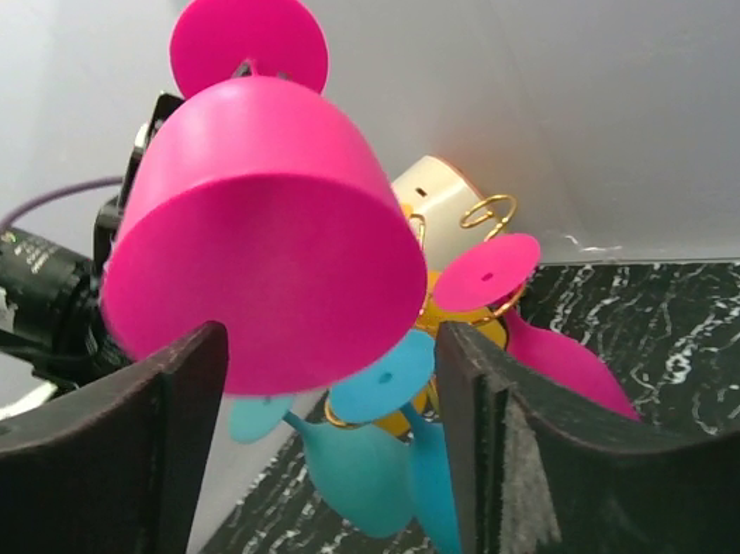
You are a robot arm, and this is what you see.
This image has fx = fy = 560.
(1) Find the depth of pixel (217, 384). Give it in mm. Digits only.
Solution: 138
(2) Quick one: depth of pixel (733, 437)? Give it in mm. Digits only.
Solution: 42
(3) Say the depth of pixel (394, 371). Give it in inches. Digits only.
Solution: 13.2
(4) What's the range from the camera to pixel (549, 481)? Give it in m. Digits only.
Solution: 0.072
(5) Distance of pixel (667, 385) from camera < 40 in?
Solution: yes
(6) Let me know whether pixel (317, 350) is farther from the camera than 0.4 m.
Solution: no
